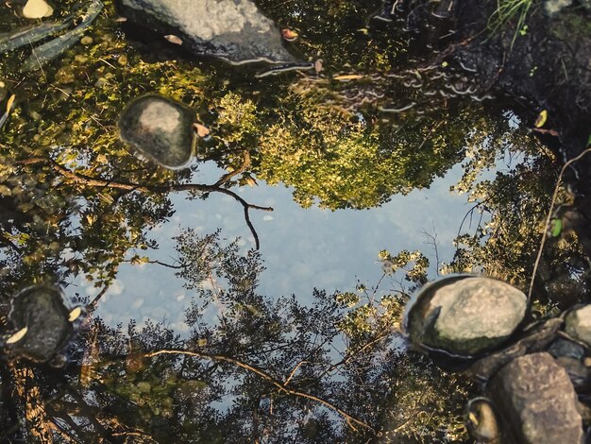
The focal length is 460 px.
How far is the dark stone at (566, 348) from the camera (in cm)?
235.9
